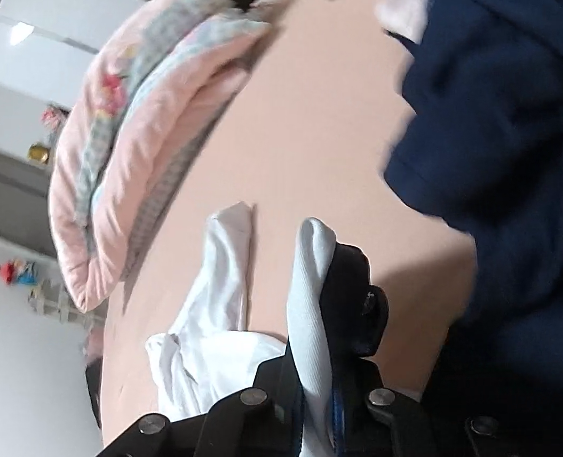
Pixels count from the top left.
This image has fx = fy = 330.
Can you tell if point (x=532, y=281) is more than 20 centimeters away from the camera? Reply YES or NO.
NO

